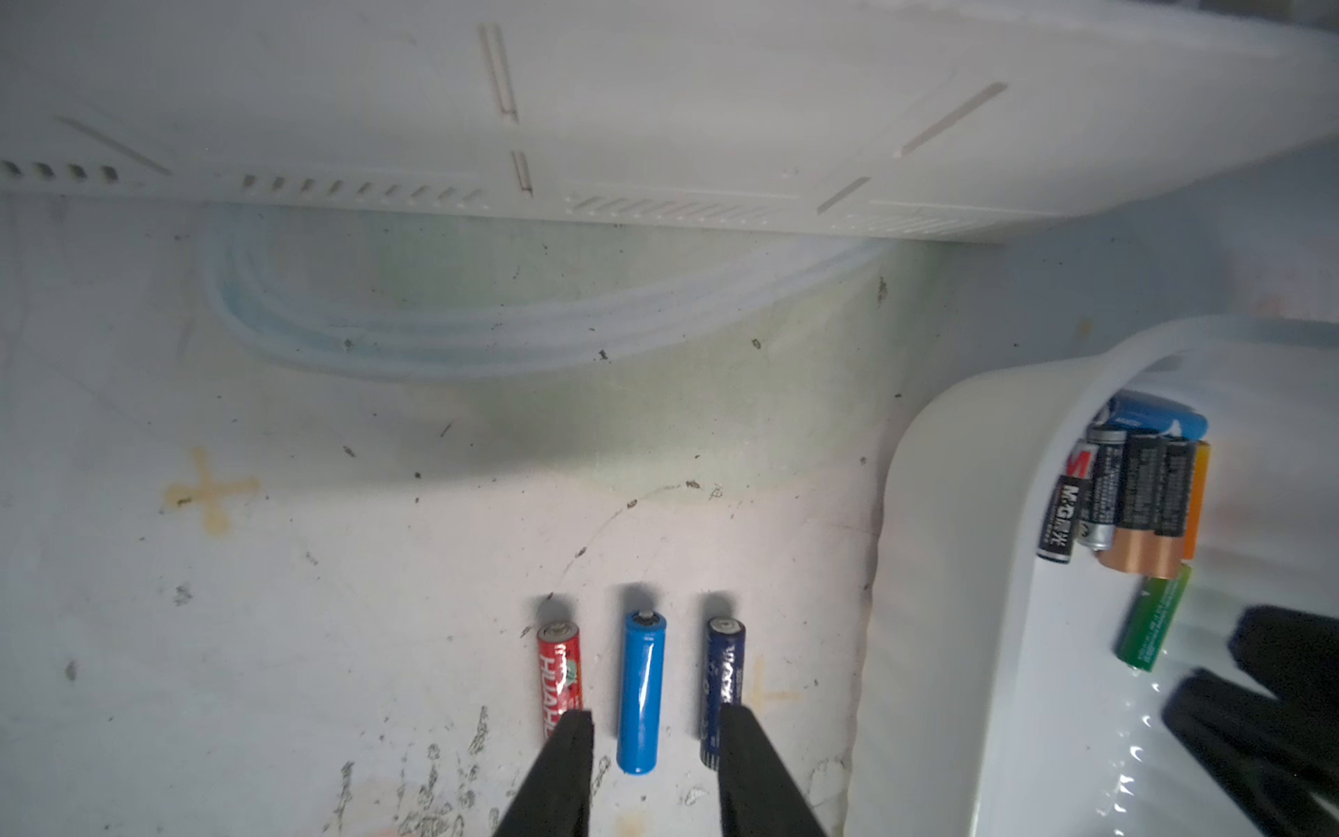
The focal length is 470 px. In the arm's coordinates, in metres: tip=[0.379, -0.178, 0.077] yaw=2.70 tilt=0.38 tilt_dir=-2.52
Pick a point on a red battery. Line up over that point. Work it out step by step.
Red battery: at (560, 643)
Going straight down, the gripper lands at: (620, 577)
Offset right in the picture ≈ -0.020 m
Offset up in the picture ≈ -0.013 m
Picture right, in the arm's axes = (cos(yaw), sin(yaw)) = (cos(2.70), sin(2.70)) = (-0.904, 0.427)
Picture up, in the arm's axes = (-sin(yaw), cos(yaw)) = (-0.427, -0.904)
Move = offset right * picture right + offset up * picture up = -0.020 * (-0.904, 0.427) + (-0.013) * (-0.427, -0.904) = (0.024, 0.003) m
New position = tip + move = (0.379, -0.178) + (0.024, 0.003) = (0.403, -0.175) m
Distance to move = sqrt(0.024^2 + 0.003^2) = 0.024 m
Already lined up (within 0.02 m)? 0.024 >= 0.02, so no
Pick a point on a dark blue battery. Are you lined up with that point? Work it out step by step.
Dark blue battery: at (722, 672)
Going straight down, the gripper lands at: (620, 577)
Offset right in the picture ≈ 0.031 m
Offset up in the picture ≈ -0.028 m
Picture right, in the arm's axes = (cos(yaw), sin(yaw)) = (cos(2.70), sin(2.70)) = (-0.904, 0.427)
Picture up, in the arm's axes = (-sin(yaw), cos(yaw)) = (-0.427, -0.904)
Move = offset right * picture right + offset up * picture up = 0.031 * (-0.904, 0.427) + (-0.028) * (-0.427, -0.904) = (-0.016, 0.039) m
New position = tip + move = (0.379, -0.178) + (-0.016, 0.039) = (0.363, -0.139) m
Distance to move = sqrt((-0.016)^2 + 0.039^2) = 0.042 m
Lined up (within 0.02 m)? 0.042 >= 0.02, so no
